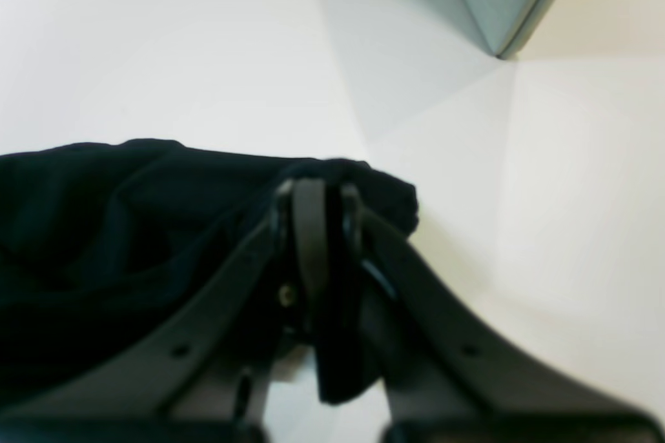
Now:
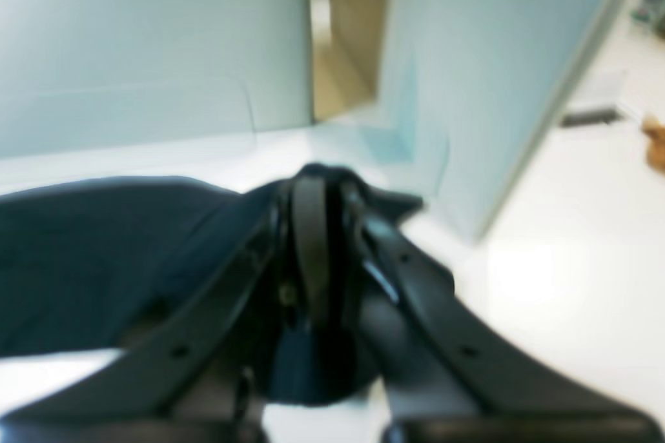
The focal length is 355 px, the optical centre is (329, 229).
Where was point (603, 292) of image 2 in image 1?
[647, 124]
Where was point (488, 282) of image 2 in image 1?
[512, 107]
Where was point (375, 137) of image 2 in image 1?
out of view
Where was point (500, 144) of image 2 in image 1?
out of view
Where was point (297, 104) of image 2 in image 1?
out of view
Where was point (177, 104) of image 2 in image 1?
out of view
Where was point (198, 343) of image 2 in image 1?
on the gripper
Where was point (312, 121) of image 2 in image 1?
out of view
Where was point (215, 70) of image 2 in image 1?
out of view
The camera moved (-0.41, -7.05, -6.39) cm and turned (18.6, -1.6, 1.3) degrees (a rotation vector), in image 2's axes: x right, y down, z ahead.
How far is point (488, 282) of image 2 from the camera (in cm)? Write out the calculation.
Match in image 1: (512, 107)
Lens distortion: small
Without the rotation = (512, 107) rotated by (-18.6, 1.6, -1.3) degrees = (513, 222)
Shift in y = 222 - 282 = -60 px
Pixels from centre = 222 - 229 = -7 px
Depth = (focal length * move down - pixels from centre * move ahead) / shift = (355 * (-7.05) - (-7) * (-6.39)) / (-60) = (-2502.75 - 44.73) / (-60) = -2547.48 / (-60) = 42.5 cm
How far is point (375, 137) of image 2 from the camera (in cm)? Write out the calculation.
Match in image 1: out of view, so can't triangulate
Estimated depth: about 61.6 cm
